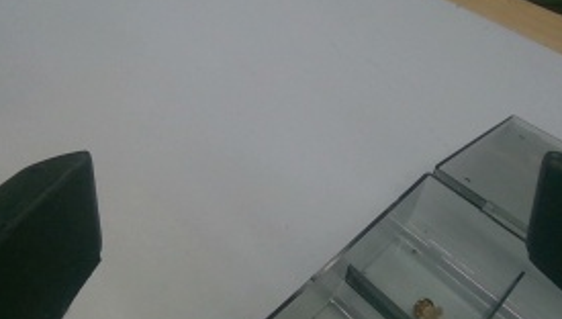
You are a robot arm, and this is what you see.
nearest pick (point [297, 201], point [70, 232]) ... point [70, 232]
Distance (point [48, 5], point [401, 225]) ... 0.378 m
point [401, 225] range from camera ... 0.244 m
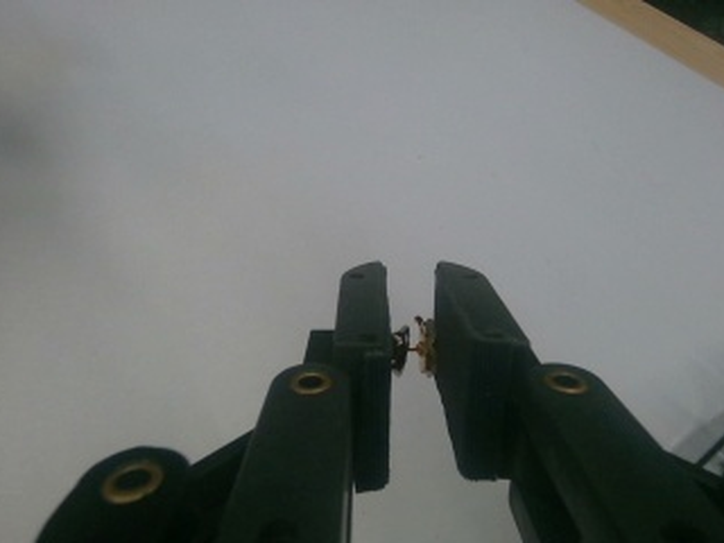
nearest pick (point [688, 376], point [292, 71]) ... point [688, 376]
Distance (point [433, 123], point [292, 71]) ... 0.109 m
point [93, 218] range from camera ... 0.260 m
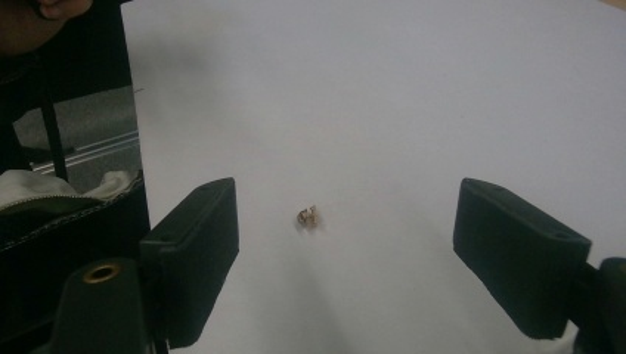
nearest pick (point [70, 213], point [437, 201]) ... point [437, 201]
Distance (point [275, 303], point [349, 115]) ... 0.155 m
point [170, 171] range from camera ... 0.229 m
